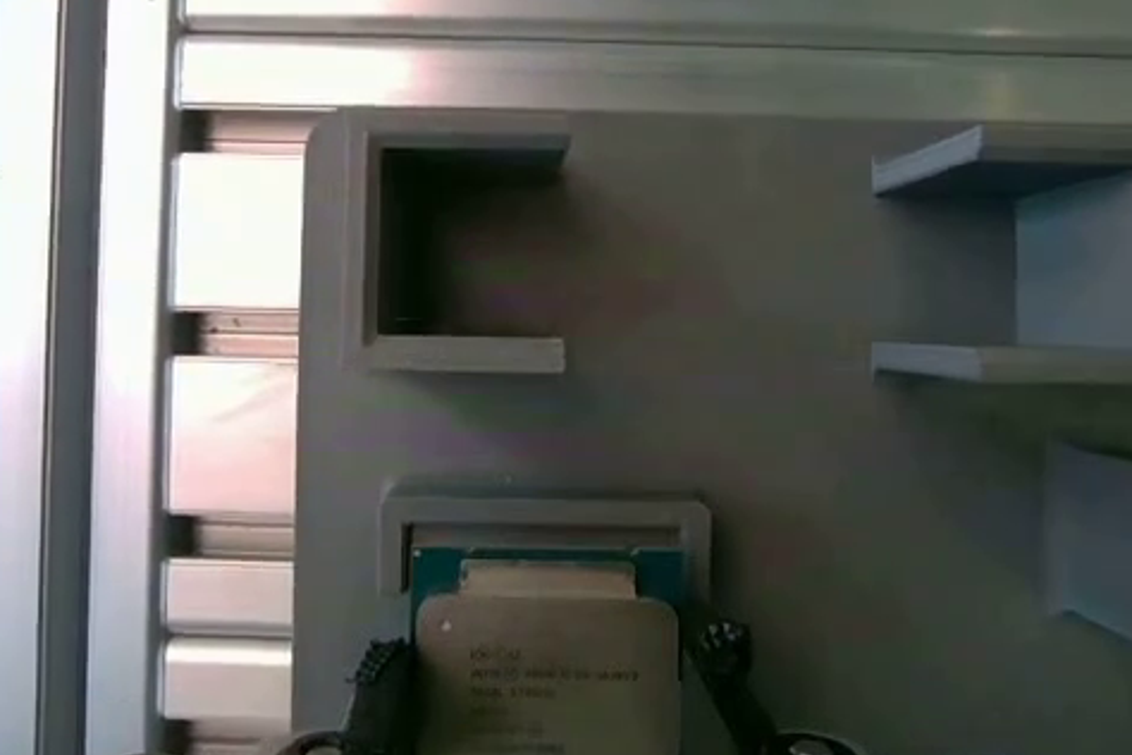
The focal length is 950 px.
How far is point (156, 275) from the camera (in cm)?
18.6
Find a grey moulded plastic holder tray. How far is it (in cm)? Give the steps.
Position in the image: (1106, 256)
Opposite edges: (1035, 130), (1035, 383)
Apparent size = 383 - 130 = 253 px
Physical size ≈ 3.8 cm
Distance = focal length · physical size / apparent size = 950 · 3.8 / 253 = 14.3 cm
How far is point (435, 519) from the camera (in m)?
0.165
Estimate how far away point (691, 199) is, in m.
0.179
